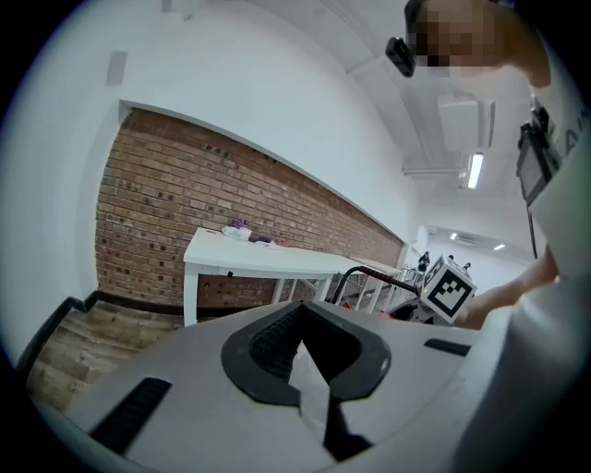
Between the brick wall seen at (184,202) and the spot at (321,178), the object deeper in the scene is the spot at (321,178).
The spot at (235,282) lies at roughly 41.8 in from the camera.
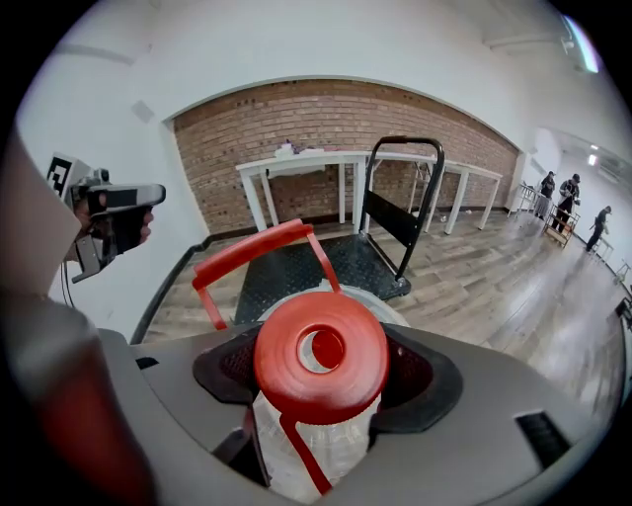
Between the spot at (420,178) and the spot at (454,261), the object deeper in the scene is the spot at (420,178).
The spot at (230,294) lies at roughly 36.9 in from the camera.
